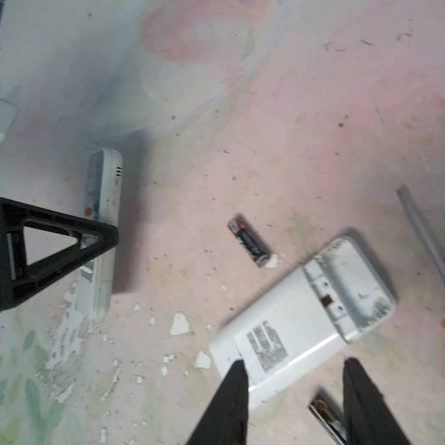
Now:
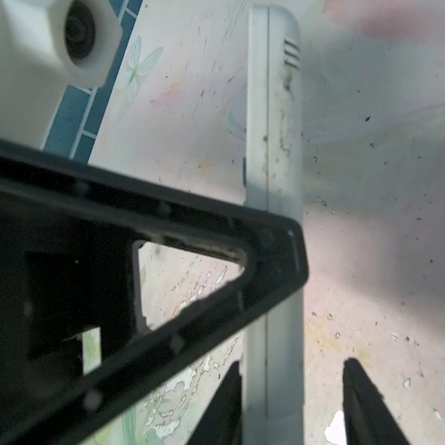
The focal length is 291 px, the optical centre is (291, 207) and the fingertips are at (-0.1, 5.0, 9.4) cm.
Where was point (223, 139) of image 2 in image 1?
[81, 153]
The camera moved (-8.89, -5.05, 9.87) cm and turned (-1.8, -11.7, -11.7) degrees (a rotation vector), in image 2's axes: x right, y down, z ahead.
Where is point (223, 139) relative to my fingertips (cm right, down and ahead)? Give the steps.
In image 1: (81, 153)
Lens distortion: small
Without the rotation = (81, 153) rotated by (1.8, 11.7, 11.7) degrees = (173, 118)
Disparity in x = 173 - 223 = -50 px
Pixels from centre = 173 - 291 = -118 px
Depth = (focal length * move right - pixels from centre * move ahead) / disparity = (291 * (-8.89) - (-118) * 9.87) / (-50) = (-2586.99 - (-1164.66)) / (-50) = -1422.33 / (-50) = 28.4 cm
Right of the camera ≈ -6.6 cm
Down from the camera ≈ -6.3 cm
Offset = (right, down, depth) - fingertips = (-6.6, -6.3, 28.4) - (-0.1, 5.0, 9.4) = (-6.5, -11.3, 19.0) cm
Would closing now pinch that exact spot? no
